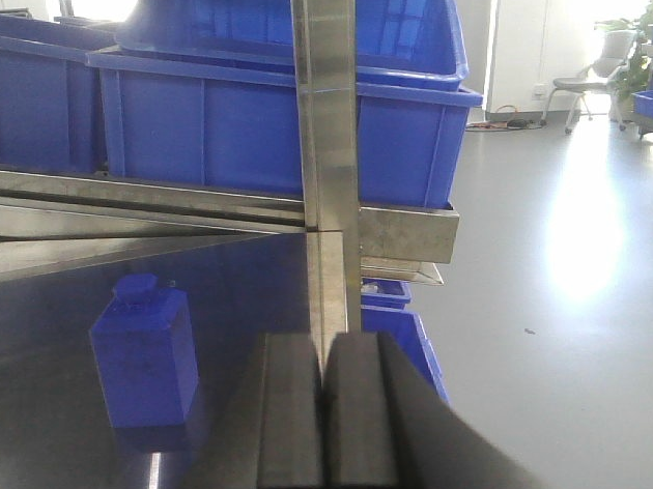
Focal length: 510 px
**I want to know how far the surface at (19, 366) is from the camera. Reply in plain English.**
I'd say 37.5 cm.

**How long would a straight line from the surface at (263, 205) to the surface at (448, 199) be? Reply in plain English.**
Best guess: 24.5 cm.

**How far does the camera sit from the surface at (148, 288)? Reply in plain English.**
I'd estimate 30.5 cm.

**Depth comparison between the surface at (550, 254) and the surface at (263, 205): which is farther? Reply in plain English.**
It would be the surface at (550, 254).

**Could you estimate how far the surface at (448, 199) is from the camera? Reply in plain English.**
Estimated at 68.4 cm.

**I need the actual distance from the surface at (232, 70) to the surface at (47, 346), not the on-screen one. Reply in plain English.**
That's roughly 35.6 cm.

